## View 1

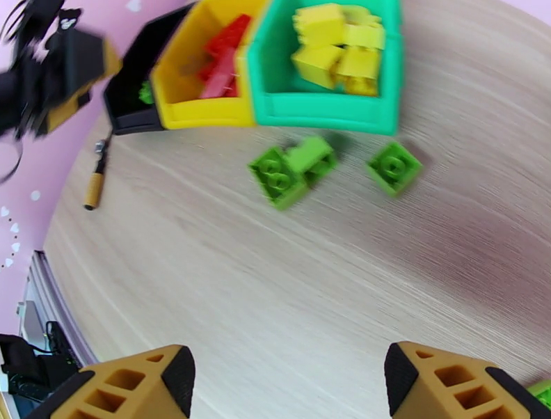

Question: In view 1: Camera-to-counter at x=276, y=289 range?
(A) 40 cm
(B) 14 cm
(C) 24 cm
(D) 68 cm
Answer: (C)

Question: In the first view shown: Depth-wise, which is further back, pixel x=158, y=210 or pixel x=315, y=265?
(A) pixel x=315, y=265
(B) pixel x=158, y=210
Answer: (B)

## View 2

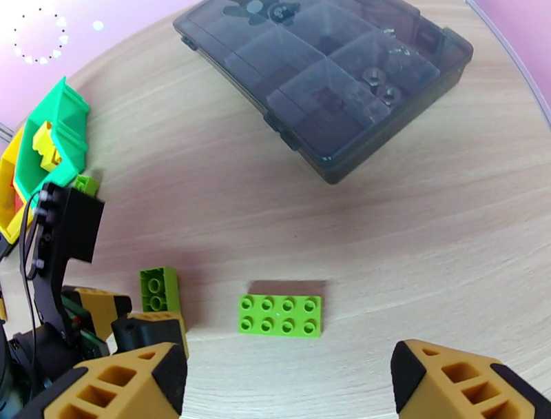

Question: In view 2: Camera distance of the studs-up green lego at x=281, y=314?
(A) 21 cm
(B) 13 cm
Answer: (A)

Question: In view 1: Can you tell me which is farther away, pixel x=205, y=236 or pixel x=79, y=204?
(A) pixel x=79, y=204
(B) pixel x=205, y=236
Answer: (A)

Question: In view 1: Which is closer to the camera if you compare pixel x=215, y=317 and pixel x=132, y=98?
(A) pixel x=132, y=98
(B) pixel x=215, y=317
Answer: (B)

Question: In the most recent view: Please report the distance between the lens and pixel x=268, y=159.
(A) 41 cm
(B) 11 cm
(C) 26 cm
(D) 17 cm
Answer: (C)

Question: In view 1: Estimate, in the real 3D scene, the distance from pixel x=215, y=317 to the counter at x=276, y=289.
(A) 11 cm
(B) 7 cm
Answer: (B)

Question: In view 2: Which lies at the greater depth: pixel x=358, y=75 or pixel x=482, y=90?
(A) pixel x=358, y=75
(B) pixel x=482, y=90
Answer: (B)

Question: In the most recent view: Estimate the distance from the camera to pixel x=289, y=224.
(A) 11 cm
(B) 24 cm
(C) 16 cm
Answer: (B)

